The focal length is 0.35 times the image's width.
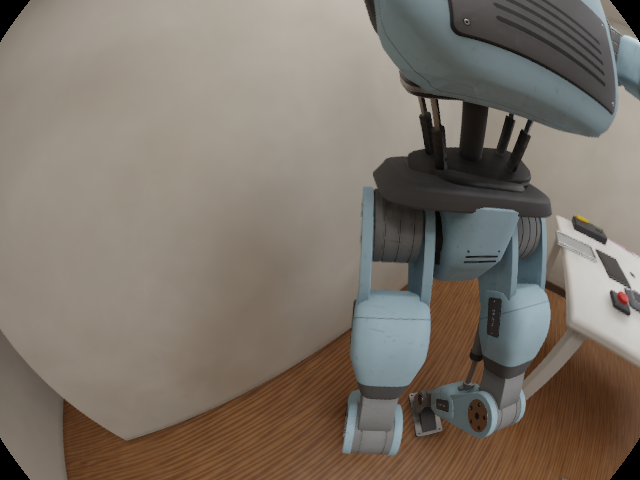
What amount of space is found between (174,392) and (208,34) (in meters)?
1.210

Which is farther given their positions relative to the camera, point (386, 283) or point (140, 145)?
point (386, 283)

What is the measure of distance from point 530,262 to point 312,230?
0.688 meters

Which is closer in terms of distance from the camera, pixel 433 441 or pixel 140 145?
pixel 140 145

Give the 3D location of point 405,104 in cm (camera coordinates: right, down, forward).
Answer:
(41.1, -65.1, 90.2)

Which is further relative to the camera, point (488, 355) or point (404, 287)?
point (404, 287)

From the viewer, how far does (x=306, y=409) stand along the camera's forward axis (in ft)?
2.714

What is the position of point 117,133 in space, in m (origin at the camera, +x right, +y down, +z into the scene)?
(-0.463, -0.244, 0.330)

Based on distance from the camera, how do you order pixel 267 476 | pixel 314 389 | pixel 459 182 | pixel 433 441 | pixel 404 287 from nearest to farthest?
pixel 459 182 < pixel 267 476 < pixel 433 441 < pixel 314 389 < pixel 404 287

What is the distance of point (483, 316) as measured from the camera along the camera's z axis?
1.314 ft

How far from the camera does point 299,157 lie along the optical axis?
675 millimetres

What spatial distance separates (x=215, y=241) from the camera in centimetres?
59.7

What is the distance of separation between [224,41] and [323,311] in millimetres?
1098

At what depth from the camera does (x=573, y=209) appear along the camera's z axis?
94.1 centimetres

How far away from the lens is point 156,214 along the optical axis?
464mm

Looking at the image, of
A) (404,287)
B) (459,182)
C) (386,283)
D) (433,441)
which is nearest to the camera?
(459,182)

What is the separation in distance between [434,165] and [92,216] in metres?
0.746

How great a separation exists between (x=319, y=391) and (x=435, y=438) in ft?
1.949

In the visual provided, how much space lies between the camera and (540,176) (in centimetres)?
112.4

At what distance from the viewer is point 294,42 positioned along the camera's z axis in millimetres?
499

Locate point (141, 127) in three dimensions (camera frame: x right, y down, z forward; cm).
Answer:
(-41.4, -26.1, 36.5)

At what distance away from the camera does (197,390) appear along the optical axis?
2.322ft

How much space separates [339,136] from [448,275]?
0.587 meters
